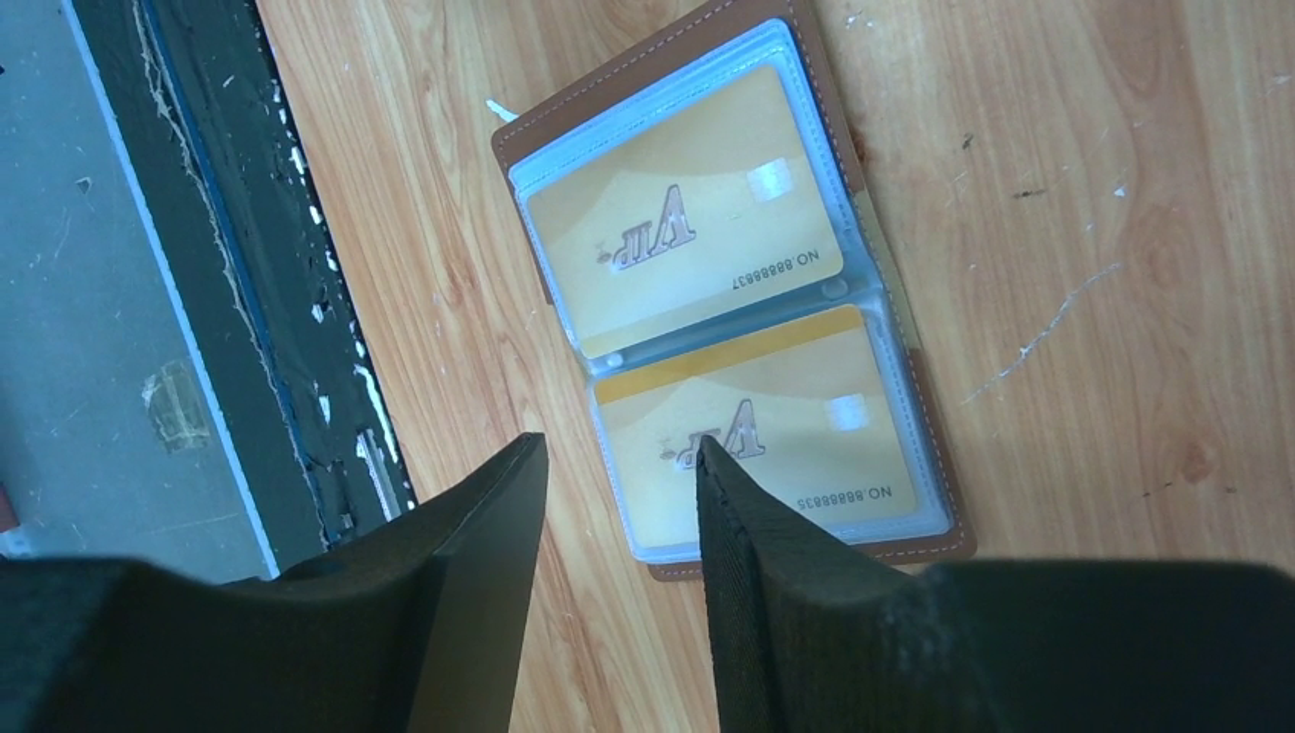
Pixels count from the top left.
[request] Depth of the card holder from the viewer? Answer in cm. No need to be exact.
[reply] 18 cm
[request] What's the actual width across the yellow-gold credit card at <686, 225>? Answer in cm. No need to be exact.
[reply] 5 cm
